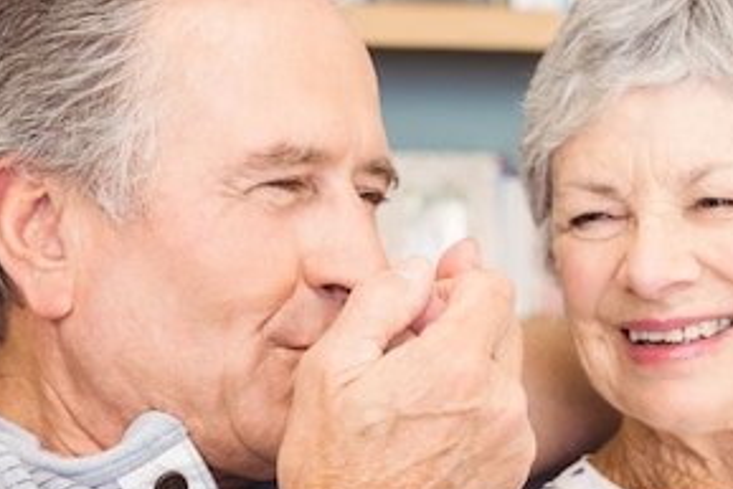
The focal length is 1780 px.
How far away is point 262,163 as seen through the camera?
50.1 inches

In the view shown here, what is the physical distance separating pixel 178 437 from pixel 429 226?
179 cm

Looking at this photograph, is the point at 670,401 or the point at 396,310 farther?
the point at 670,401

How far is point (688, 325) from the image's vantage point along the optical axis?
4.91 feet

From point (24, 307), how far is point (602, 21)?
0.54 metres

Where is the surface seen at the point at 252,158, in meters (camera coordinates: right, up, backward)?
(-0.08, 0.06, -1.27)

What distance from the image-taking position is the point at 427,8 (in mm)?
2863

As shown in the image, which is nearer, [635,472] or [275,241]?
[275,241]

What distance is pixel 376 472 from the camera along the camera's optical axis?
1.15m

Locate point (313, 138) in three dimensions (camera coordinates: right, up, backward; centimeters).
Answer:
(-4, 8, -128)

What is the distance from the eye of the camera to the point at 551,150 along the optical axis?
156 centimetres

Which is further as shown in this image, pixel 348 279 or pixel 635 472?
pixel 635 472

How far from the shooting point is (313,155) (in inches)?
50.6

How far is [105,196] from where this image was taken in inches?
50.5

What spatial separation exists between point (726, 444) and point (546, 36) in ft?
4.54

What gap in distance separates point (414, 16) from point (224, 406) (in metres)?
1.65

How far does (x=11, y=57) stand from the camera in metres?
1.33

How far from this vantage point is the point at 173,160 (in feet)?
4.17

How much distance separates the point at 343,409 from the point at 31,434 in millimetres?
287

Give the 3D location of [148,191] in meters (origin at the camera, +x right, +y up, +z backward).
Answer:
(-0.16, 0.04, -1.27)

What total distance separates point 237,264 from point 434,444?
21cm
